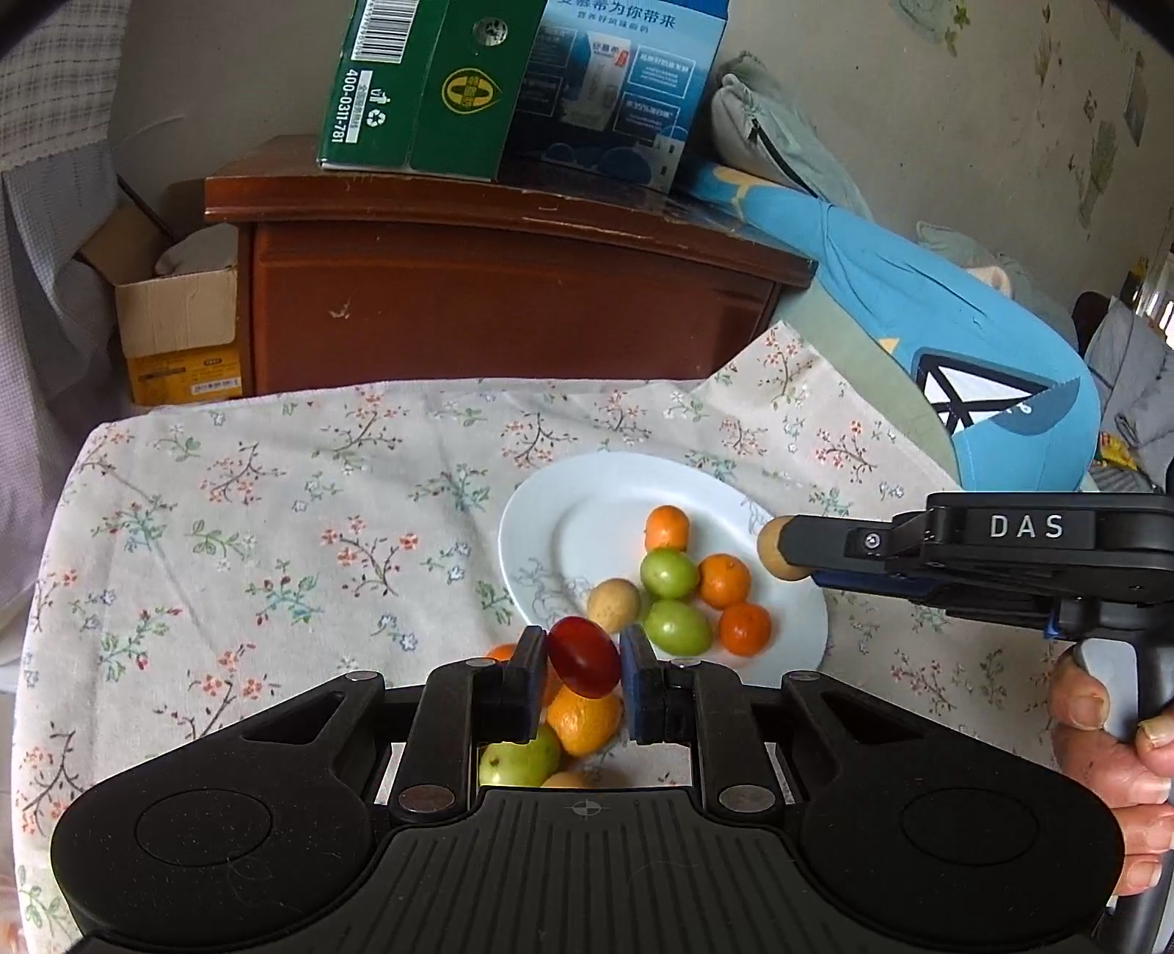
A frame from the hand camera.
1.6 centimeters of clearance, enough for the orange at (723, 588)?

No

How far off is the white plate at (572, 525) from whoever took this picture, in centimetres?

Approximately 33.1 centimeters

